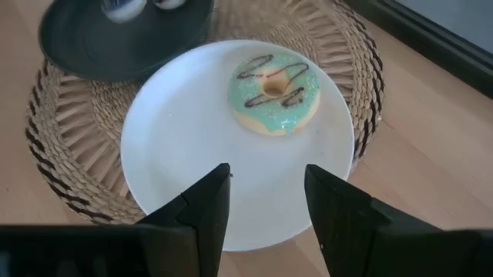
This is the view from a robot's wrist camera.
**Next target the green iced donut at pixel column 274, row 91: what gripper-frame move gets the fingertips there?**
0.014 m right, 0.016 m up, 0.130 m forward

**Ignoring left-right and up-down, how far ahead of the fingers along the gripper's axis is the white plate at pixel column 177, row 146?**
0.115 m

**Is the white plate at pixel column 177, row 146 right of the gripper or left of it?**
left

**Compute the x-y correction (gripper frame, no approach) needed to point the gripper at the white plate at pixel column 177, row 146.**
0.073 m left, 0.031 m down

